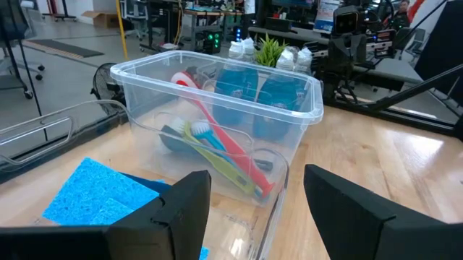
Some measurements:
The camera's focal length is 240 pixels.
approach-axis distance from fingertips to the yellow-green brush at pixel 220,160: 7.0 inches.
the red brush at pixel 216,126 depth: 11.1 inches.
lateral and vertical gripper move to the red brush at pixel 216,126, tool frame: Left 1.2 inches, then down 1.4 inches.
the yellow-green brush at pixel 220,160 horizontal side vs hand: Left.
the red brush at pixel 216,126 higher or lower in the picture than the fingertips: Higher.
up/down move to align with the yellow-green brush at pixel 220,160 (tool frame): Down 3.3 inches.
